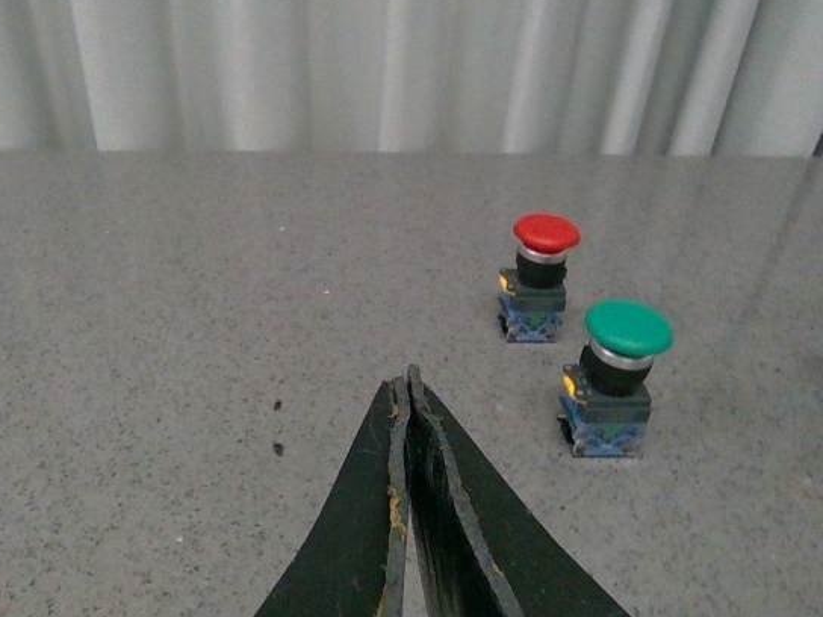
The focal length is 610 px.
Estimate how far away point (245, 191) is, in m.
0.594
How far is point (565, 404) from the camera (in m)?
0.312
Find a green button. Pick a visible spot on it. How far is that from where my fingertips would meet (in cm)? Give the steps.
Where the fingertips would meet: pixel (391, 393), depth ≈ 10.2 cm
Green button: pixel (630, 328), depth ≈ 27.5 cm
Ahead = object depth - fingertip depth = 27.5 - 10.2 = 17.3 cm
Right of the fingertips ≈ 12.5 cm
Down from the fingertips ≈ 0.7 cm
Distance = √(ahead² + right² + down²) = √(17.3² + 12.5² + 0.7²) = 21.4 cm
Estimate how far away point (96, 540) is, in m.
0.264
